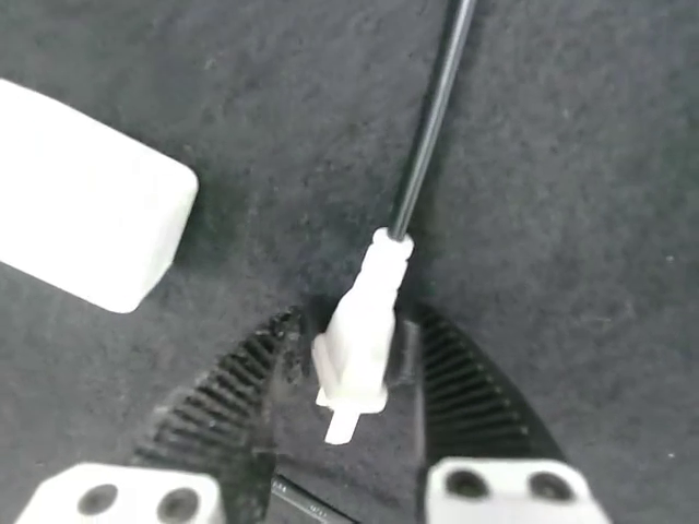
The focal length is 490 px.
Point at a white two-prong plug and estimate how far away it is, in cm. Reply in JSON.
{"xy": [358, 356], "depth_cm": 11.2}
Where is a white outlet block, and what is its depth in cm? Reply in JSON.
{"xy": [89, 206], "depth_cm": 10.0}
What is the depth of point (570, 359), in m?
0.124
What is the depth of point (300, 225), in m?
0.111
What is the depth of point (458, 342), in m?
0.109
